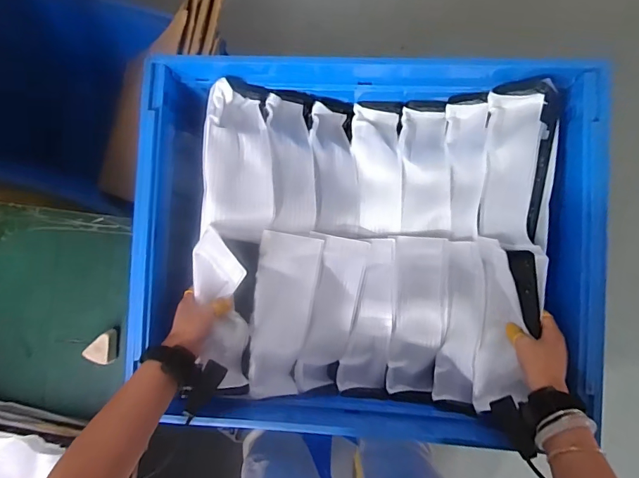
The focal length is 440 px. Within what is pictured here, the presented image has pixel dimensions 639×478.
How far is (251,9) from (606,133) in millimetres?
1648

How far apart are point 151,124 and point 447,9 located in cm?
154.7

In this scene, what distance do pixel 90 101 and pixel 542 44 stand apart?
1714 mm

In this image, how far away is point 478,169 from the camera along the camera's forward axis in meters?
0.64

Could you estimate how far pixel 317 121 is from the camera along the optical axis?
72.2 centimetres

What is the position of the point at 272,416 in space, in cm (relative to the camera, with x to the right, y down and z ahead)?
(-6.9, 26.1, 64.4)

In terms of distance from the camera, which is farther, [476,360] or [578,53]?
[578,53]

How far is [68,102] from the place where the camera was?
1381mm

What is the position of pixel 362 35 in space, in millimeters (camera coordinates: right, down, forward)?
(181, -850, 1834)

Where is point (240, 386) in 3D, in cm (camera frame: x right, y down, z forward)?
(-11.4, 21.3, 63.1)

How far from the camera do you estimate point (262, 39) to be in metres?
1.89

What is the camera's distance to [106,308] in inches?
27.40

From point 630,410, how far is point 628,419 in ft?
0.29

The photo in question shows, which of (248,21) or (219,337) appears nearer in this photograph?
(219,337)

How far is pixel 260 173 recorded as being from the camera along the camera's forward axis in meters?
0.66

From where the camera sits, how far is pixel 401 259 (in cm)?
70.6

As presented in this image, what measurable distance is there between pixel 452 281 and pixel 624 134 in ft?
5.46

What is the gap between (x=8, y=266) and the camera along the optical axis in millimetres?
704

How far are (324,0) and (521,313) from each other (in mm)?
1629

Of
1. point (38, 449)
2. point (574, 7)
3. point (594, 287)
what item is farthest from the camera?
point (574, 7)

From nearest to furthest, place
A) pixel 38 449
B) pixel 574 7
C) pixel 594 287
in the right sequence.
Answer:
pixel 594 287, pixel 38 449, pixel 574 7

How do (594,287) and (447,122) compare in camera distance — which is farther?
(447,122)

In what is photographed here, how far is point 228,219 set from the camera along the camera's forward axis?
644mm
